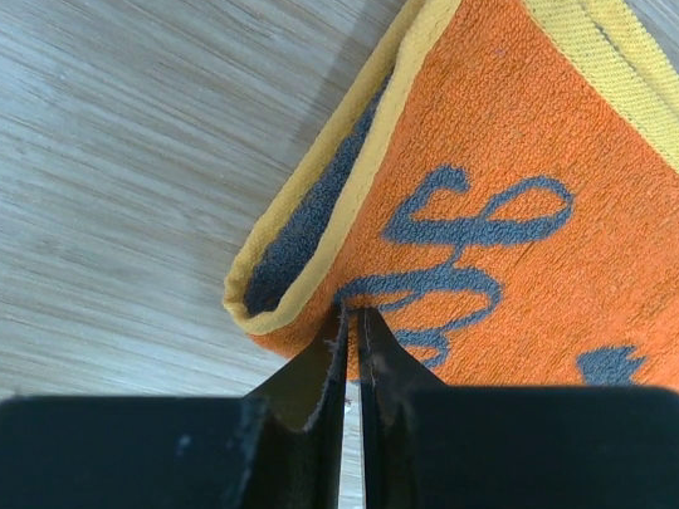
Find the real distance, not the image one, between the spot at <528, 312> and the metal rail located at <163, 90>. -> No metal rail in view, so I can't say.
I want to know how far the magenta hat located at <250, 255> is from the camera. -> I don't see a magenta hat.
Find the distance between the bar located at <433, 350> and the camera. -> I don't see the bar anywhere in the frame.
Let me know the depth of the towel located at <553, 204>. -> 14.5 cm.
